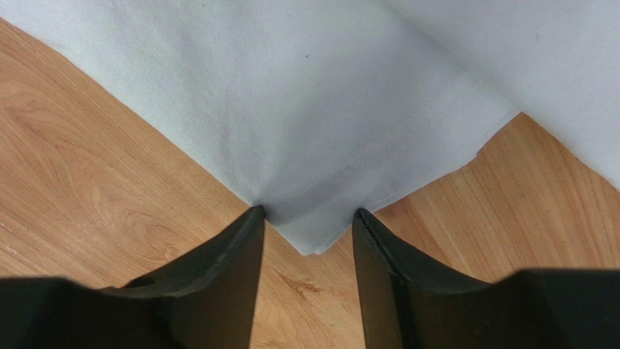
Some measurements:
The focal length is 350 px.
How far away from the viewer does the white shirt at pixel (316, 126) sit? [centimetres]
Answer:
12.6 cm.
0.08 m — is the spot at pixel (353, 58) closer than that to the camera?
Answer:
No.
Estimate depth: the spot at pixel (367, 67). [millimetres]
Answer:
114 mm.
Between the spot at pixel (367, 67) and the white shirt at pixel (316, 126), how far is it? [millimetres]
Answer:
27 mm.
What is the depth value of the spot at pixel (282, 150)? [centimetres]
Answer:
13.0 cm.
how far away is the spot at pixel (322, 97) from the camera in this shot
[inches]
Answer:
4.7 in.
